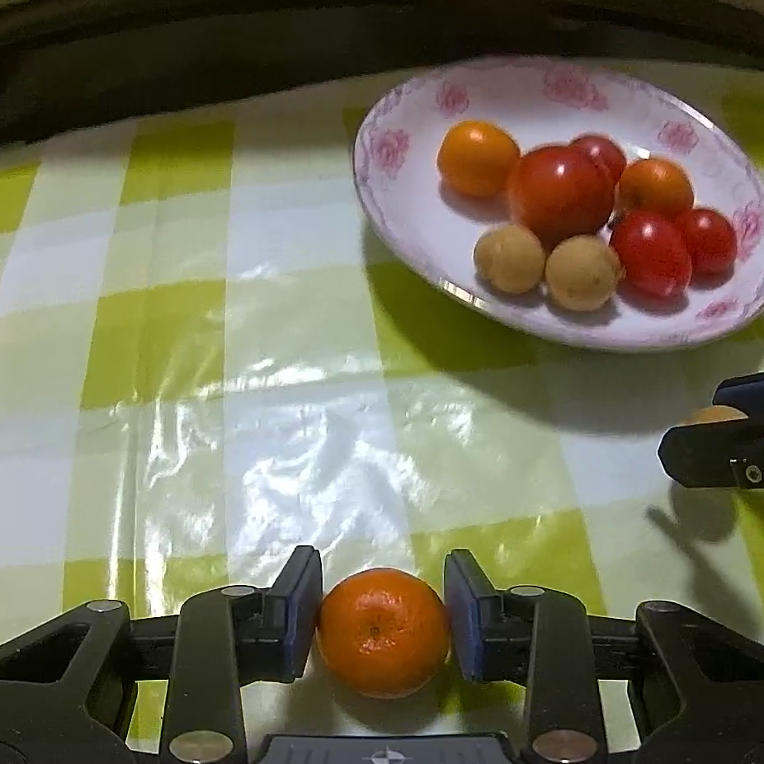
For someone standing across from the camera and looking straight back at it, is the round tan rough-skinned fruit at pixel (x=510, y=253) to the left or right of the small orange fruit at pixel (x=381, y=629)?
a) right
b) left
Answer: b) left
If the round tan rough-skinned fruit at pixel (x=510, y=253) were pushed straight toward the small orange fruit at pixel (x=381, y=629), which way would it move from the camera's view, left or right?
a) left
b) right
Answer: a) left
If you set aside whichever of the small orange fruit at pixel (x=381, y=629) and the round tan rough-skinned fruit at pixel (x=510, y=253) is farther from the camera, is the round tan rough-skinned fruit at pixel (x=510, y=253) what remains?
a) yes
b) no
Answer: b) no
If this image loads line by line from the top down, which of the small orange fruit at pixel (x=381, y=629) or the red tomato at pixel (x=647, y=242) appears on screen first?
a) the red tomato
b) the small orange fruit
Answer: a) the red tomato
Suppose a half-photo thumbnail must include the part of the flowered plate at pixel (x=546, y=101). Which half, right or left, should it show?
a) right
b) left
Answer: a) right
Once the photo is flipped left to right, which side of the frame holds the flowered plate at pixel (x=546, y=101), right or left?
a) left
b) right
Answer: a) left
